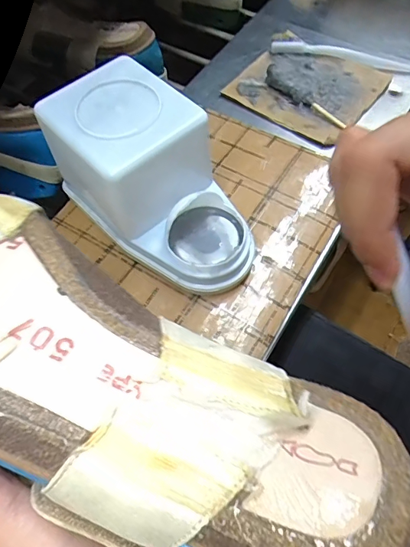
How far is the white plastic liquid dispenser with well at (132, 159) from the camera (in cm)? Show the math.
Endpoints: (119, 56), (209, 293)
True size ≈ 21.0 cm
Apparent size = √((209 − 119)² + (293 − 56)²) = 254 px
Focal length ≈ 430 px
Distance from the camera = focal length × true size ÷ apparent size = 430 × 21.0 ÷ 254 = 35.6 cm
